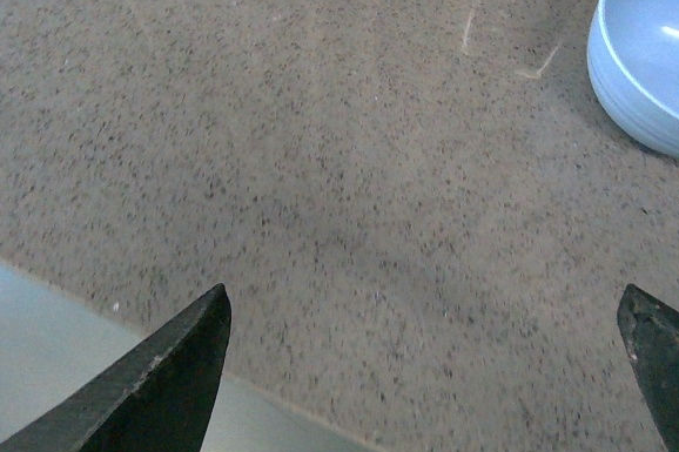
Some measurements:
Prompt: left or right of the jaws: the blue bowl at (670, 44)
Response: right

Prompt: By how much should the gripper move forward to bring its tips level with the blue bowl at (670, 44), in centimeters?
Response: 23.6

